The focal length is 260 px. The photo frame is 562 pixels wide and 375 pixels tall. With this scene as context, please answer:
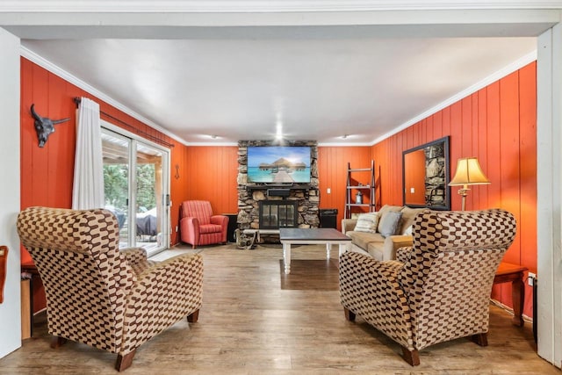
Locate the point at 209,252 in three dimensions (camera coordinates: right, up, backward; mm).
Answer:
(-1355, -1230, -4977)

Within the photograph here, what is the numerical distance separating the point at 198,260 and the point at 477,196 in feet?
10.0

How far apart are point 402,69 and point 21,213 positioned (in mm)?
3301

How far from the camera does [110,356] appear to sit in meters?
1.81

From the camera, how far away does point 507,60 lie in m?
2.45

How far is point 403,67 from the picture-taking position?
2.59 metres

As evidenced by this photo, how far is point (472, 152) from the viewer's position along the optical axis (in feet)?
10.0

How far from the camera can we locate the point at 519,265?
7.72 feet

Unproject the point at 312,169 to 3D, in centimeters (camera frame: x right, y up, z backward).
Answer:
(73, 43, -616)

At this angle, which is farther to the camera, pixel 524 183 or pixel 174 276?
pixel 524 183

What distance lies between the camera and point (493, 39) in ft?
6.96

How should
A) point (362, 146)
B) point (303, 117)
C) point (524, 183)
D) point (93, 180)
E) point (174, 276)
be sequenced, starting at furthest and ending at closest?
point (362, 146) > point (303, 117) > point (93, 180) > point (524, 183) > point (174, 276)

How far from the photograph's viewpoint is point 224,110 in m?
3.88

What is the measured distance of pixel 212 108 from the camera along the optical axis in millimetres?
3799

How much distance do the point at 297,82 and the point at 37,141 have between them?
258cm

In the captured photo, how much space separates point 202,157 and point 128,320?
5066 mm

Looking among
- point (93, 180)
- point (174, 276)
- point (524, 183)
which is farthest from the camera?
point (93, 180)

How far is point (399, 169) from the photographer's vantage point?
491 centimetres

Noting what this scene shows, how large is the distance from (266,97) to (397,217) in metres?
2.55

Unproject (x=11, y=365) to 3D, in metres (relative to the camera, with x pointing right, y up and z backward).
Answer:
(-1.76, -1.16, -1.72)

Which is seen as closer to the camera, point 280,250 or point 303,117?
point 303,117

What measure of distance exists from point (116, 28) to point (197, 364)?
2315 mm

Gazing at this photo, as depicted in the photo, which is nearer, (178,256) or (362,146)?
(178,256)
